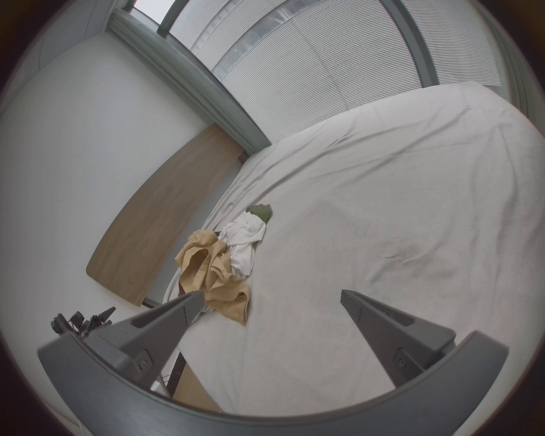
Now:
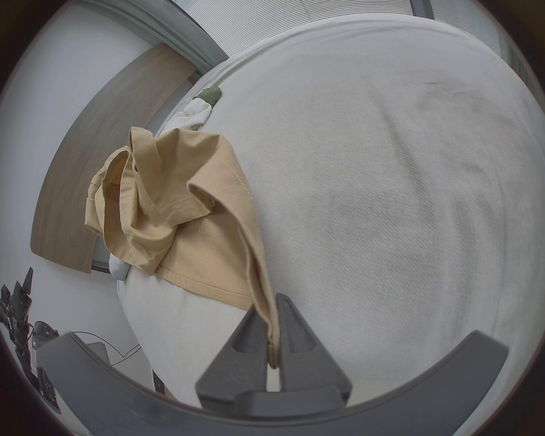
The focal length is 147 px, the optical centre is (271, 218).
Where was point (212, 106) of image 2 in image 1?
[266, 223]
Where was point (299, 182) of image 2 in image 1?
[311, 311]
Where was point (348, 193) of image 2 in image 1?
[327, 320]
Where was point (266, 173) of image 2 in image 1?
[299, 301]
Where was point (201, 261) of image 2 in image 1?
[266, 334]
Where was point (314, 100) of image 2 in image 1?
[325, 263]
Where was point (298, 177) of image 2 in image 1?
[311, 308]
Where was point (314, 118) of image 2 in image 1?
[323, 278]
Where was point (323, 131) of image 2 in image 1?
[325, 287]
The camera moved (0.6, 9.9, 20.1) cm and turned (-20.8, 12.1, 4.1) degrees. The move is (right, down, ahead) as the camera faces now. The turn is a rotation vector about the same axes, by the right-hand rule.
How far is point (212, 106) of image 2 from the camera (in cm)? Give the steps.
Match in image 1: (266, 223)
Lens distortion: too large to triangulate
Depth by eye ~ 28.0 cm
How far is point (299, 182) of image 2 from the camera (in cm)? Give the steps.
Match in image 1: (311, 311)
Lens distortion: too large to triangulate
Depth by eye ~ 10.9 cm
